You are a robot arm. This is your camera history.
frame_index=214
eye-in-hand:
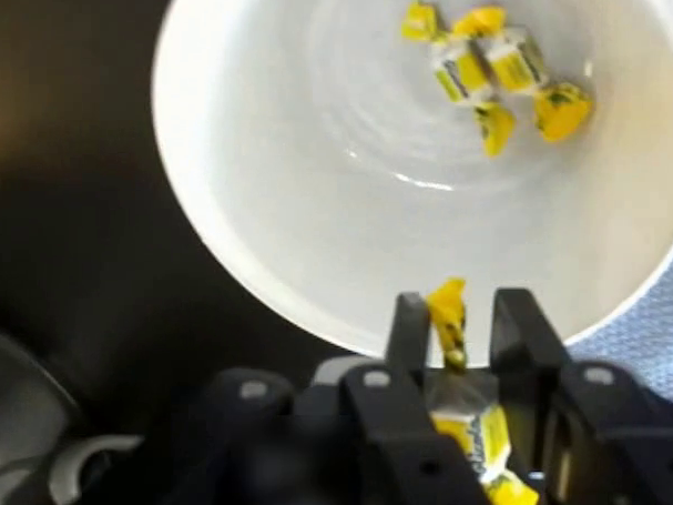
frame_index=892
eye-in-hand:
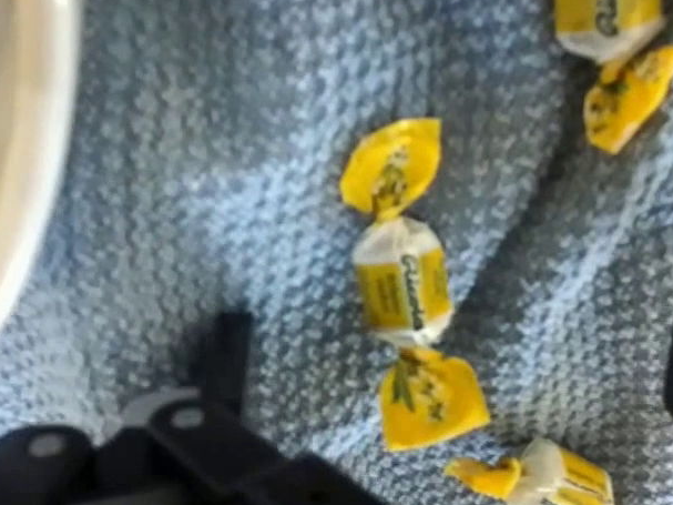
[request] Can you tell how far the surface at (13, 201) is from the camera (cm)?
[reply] 8.6
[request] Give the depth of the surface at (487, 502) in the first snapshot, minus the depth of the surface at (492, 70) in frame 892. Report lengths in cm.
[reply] -5.8
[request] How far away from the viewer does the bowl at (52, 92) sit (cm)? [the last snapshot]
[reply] 8.0
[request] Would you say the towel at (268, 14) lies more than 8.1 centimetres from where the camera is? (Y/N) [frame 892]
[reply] Y
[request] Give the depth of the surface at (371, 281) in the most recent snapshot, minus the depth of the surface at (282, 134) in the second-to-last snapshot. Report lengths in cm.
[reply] -13.1
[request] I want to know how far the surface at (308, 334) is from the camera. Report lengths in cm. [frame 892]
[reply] 16.0
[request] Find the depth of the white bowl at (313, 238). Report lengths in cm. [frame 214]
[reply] 29.6
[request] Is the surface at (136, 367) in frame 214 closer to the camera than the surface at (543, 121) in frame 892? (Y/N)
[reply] N
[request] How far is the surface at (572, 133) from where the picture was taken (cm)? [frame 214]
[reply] 28.3
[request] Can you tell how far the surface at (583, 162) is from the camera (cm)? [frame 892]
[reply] 15.3
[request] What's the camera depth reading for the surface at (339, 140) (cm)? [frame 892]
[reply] 14.5
